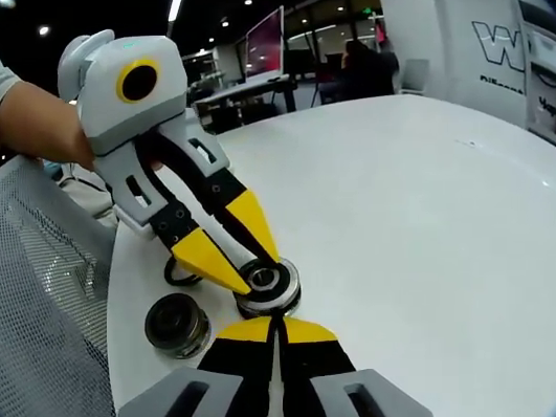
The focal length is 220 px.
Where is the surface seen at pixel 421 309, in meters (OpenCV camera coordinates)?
(0.090, 0.064, 0.108)

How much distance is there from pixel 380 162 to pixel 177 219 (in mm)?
261

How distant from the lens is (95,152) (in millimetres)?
103

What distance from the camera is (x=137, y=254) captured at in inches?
7.84

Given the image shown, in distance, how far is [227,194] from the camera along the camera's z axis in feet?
0.44

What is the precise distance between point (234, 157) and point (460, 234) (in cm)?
34.4

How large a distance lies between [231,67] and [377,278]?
4450 millimetres

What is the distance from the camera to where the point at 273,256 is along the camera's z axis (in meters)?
0.13

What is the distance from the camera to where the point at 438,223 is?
0.16 meters

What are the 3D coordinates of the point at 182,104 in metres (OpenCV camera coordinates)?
(-0.067, -0.074, 0.134)

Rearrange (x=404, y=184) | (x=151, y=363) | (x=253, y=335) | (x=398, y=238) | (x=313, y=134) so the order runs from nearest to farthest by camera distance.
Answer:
(x=253, y=335) → (x=151, y=363) → (x=398, y=238) → (x=404, y=184) → (x=313, y=134)

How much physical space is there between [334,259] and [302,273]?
0.088ft

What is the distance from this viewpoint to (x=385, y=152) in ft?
0.98

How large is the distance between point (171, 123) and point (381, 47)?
2.49 m

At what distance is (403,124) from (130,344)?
0.57 meters

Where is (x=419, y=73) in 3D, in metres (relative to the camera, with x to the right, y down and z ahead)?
(1.293, -1.224, 1.439)

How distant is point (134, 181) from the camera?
11.7 cm

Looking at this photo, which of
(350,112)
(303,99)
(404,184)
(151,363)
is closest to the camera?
(151,363)

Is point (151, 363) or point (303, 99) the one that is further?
point (303, 99)

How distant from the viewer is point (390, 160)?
274mm

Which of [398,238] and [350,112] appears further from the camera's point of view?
[350,112]

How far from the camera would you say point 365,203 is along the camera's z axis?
0.675 feet

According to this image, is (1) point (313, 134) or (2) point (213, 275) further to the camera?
(1) point (313, 134)
